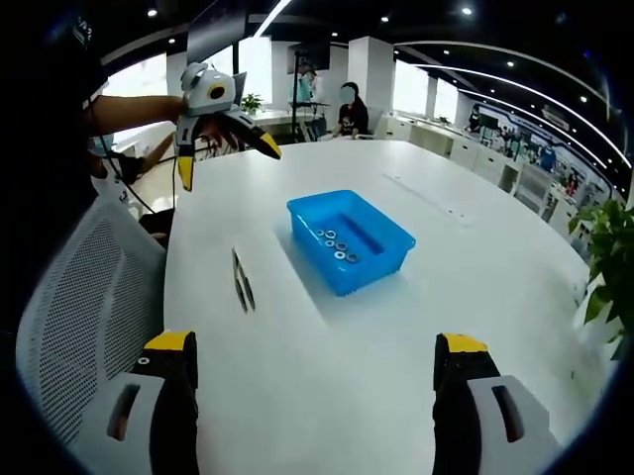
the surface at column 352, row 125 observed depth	205.0 centimetres
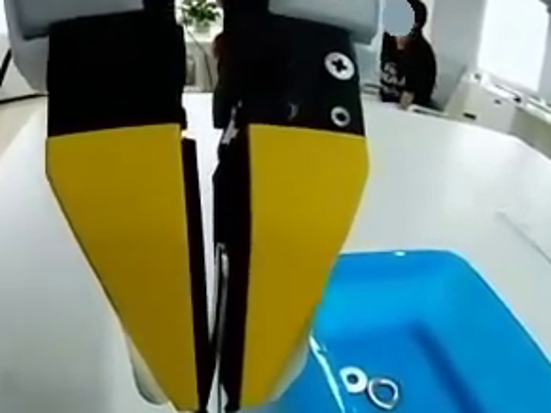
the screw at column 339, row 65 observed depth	6.9 centimetres
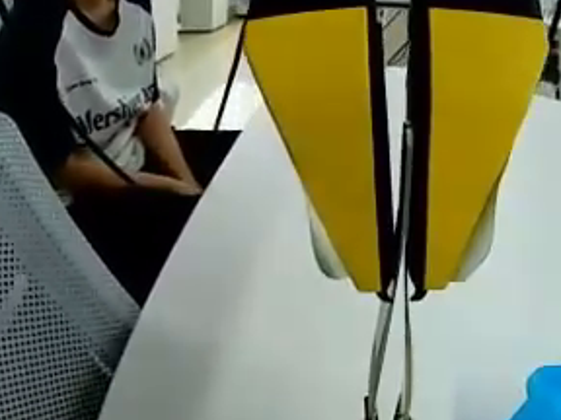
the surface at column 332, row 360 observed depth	22.4 centimetres
